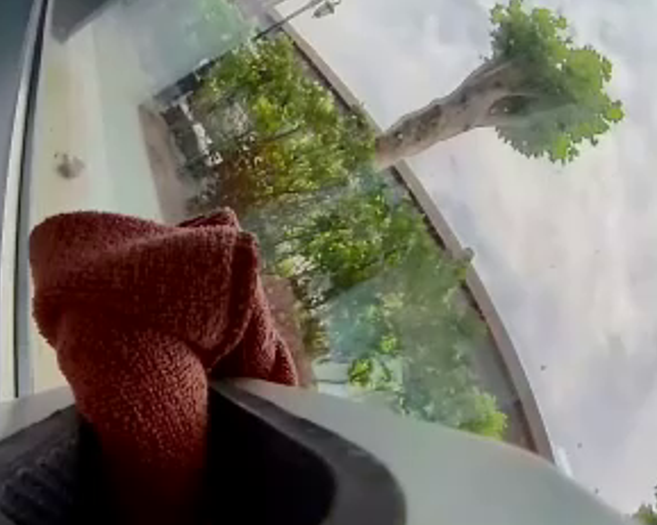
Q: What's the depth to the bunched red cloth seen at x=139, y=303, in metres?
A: 0.07
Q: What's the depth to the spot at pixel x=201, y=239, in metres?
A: 0.08
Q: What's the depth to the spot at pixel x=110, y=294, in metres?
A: 0.07
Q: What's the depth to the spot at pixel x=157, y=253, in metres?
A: 0.08
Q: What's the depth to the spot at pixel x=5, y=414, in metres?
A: 0.05
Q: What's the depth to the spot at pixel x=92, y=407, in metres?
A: 0.07
